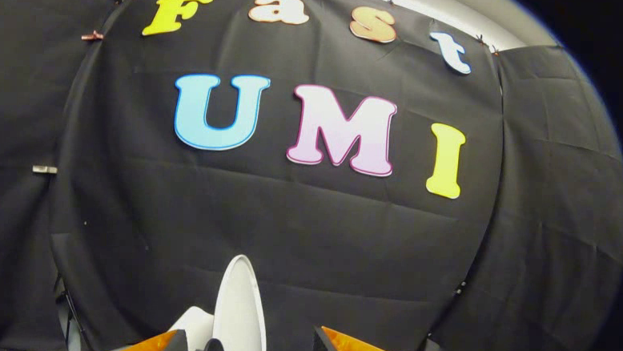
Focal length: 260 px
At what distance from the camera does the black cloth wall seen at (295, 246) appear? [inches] 34.6 inches
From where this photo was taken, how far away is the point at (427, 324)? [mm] 953 millimetres
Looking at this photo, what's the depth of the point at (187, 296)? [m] 0.832 metres
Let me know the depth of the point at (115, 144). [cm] 78.1 centimetres
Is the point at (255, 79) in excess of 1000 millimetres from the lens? No
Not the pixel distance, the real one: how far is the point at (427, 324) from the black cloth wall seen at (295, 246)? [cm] 82.4 centimetres
